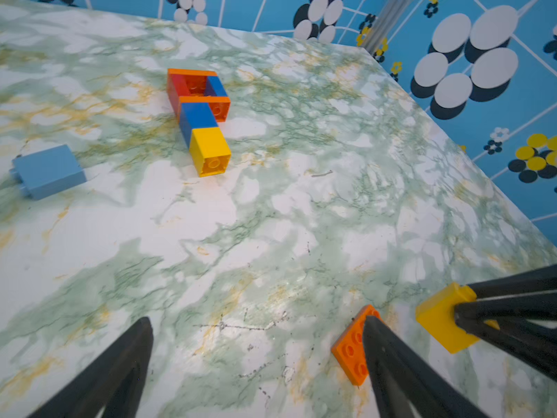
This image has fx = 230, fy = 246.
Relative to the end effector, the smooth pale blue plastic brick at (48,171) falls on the left.
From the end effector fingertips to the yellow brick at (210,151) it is 0.185 meters.
